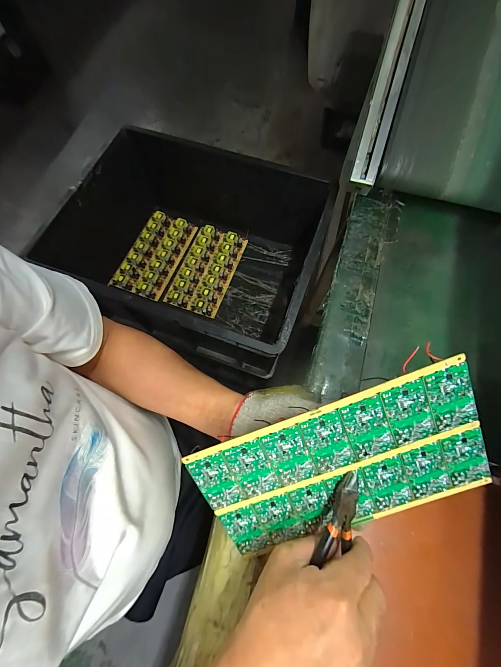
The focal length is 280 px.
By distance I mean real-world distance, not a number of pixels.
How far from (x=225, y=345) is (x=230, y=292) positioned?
0.564 ft

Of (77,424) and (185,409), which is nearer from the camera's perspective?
(77,424)

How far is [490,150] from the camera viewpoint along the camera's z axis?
19.73 inches

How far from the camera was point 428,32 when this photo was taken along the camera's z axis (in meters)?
0.540

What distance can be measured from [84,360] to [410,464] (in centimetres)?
36.0

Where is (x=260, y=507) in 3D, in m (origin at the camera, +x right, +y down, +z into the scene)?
(0.010, 0.177, 0.280)

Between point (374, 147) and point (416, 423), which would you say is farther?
point (374, 147)

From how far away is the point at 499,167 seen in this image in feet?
1.641

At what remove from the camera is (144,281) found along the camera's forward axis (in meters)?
0.771

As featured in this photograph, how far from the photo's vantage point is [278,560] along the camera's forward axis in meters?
0.243

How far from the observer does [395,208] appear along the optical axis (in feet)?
1.811

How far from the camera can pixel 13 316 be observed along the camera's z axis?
23.2 cm

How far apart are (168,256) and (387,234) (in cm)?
57.2

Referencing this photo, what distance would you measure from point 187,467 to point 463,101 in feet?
2.499

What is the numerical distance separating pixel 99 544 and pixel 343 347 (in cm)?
38.3

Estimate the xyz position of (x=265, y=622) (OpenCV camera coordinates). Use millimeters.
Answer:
(12, 221, 210)

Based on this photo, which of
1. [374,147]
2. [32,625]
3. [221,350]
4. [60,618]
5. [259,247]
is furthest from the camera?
[259,247]

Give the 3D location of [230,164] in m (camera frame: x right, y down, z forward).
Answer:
(-0.047, -0.393, 0.638)

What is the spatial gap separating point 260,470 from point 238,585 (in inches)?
5.61

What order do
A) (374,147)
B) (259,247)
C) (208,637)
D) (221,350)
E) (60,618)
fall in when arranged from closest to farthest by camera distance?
(60,618) < (208,637) < (374,147) < (221,350) < (259,247)

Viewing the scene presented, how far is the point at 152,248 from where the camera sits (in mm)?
811

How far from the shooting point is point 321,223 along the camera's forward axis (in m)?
0.579

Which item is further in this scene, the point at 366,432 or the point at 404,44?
the point at 404,44
